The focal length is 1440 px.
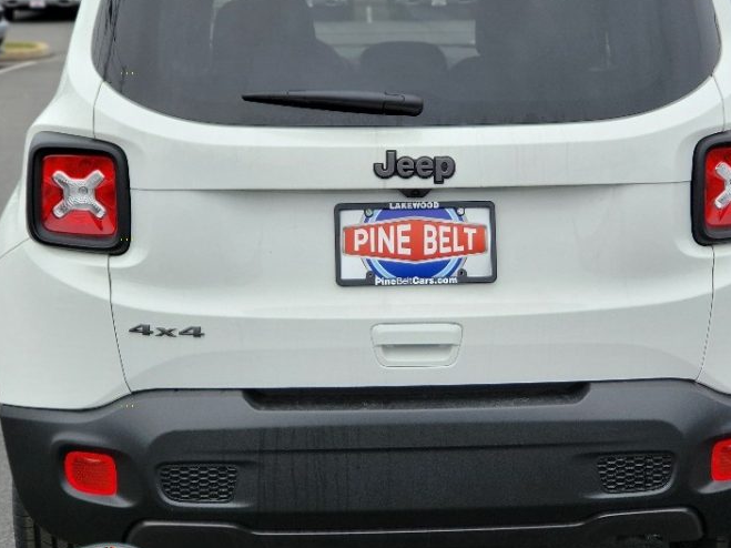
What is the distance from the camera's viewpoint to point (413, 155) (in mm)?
2958

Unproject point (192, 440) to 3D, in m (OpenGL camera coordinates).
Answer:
(-0.36, -0.35, -3.02)

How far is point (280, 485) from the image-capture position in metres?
3.04

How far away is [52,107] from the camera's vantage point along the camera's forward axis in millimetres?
3223

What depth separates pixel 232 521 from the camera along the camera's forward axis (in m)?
3.10

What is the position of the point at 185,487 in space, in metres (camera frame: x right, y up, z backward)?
(-0.38, -0.45, -3.09)

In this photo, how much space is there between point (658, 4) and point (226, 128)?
97 cm

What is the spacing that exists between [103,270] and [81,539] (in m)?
0.62

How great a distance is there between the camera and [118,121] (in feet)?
9.93

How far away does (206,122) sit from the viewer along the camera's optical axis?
3.01m

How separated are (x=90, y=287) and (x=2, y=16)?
1926 centimetres

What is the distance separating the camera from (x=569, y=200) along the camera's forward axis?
119 inches

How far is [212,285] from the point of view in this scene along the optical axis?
304 centimetres

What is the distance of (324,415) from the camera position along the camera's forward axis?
301 centimetres

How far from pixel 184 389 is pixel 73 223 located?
0.43 metres

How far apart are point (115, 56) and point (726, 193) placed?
1.34 m

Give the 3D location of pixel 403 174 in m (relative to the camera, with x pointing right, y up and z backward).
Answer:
(0.08, 0.20, -2.96)

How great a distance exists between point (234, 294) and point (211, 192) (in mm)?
220
